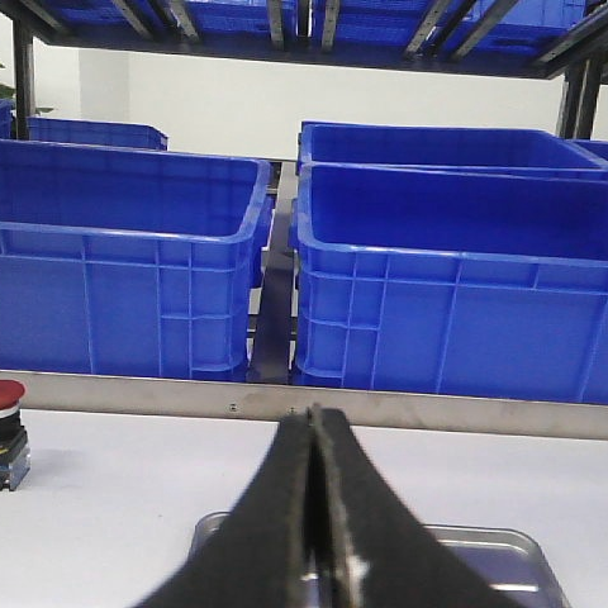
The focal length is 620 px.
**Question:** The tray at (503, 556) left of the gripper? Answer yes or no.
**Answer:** no

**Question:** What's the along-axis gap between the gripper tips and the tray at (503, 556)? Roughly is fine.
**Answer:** Close to 24 cm.

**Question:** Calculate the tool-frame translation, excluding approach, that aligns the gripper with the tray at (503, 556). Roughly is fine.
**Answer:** Go 13 cm right and 25 cm down.

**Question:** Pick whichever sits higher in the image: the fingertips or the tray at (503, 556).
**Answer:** In the image, the fingertips appear higher than the tray at (503, 556).

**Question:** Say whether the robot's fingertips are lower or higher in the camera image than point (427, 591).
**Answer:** The robot's fingertips are higher in the camera image.

